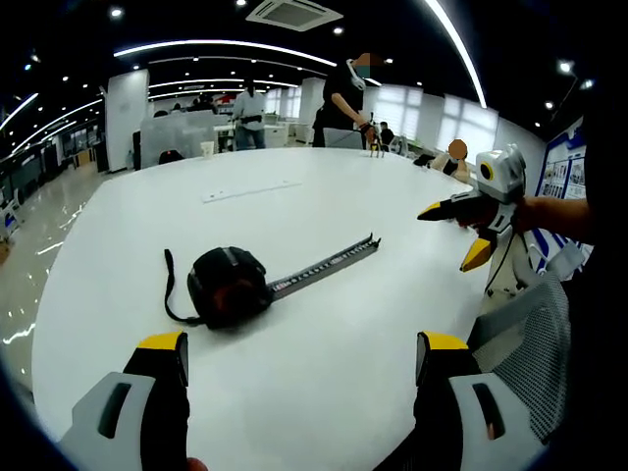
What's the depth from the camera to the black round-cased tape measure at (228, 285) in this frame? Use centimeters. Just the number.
18.2
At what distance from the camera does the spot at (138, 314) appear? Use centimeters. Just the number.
20.3
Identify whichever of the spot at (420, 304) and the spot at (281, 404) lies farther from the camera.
spot at (420, 304)
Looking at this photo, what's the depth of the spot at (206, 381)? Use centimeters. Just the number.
16.2
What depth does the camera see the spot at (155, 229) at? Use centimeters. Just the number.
36.8
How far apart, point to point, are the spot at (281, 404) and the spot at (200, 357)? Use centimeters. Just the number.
10.3
